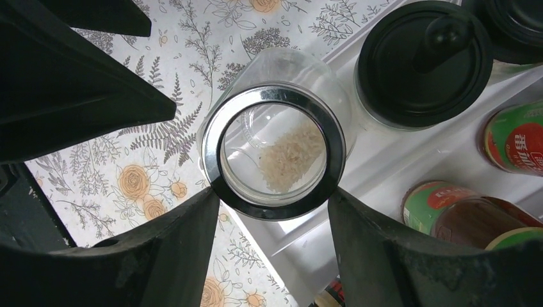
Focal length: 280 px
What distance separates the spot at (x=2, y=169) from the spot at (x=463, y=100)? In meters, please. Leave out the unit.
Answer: 0.475
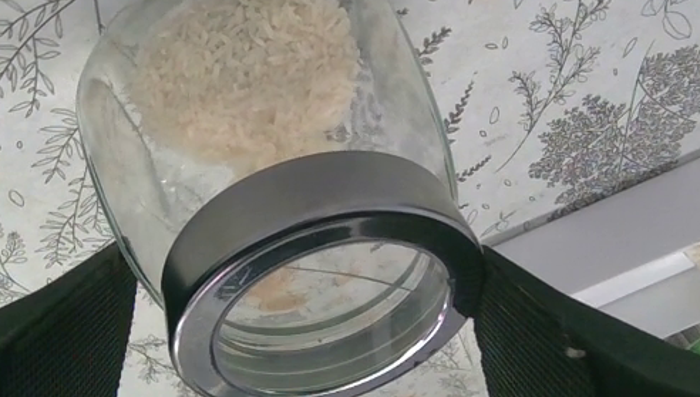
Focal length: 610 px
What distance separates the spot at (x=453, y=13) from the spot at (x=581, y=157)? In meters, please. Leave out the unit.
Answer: 0.113
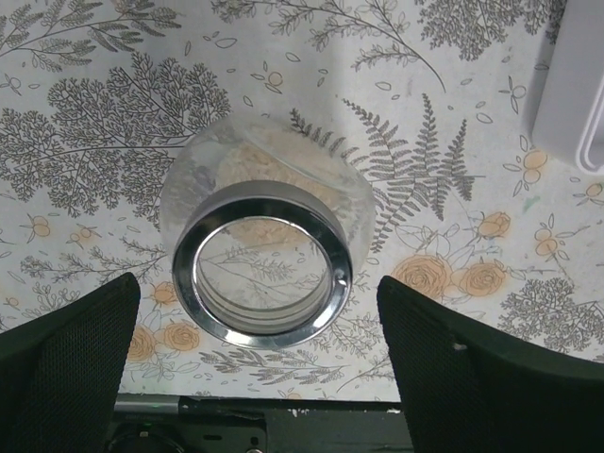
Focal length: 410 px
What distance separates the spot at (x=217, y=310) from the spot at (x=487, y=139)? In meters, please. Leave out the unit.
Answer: 0.180
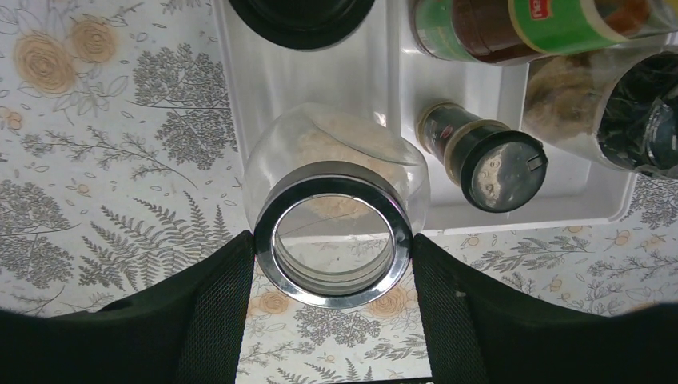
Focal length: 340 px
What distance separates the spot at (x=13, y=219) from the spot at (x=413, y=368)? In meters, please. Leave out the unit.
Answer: 0.395
